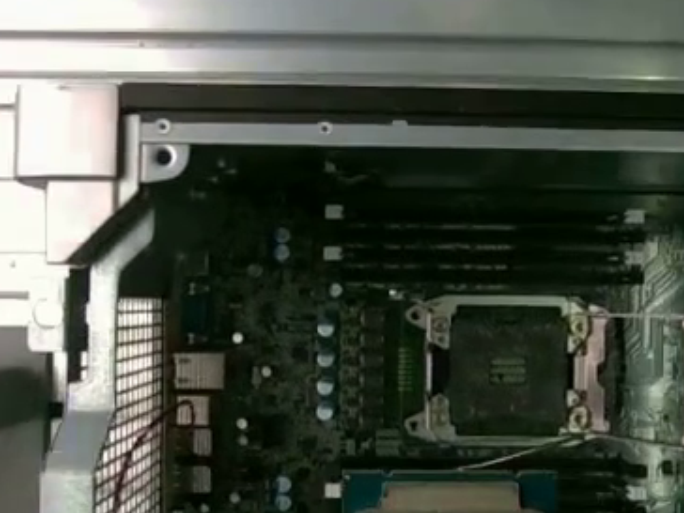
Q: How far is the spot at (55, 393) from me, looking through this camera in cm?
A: 40.6
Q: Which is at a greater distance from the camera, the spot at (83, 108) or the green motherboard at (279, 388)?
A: green motherboard at (279, 388)
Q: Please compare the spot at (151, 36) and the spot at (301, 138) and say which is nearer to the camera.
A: spot at (301, 138)
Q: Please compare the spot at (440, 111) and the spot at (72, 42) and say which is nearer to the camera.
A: spot at (440, 111)
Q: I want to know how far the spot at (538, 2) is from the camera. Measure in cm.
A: 40.2
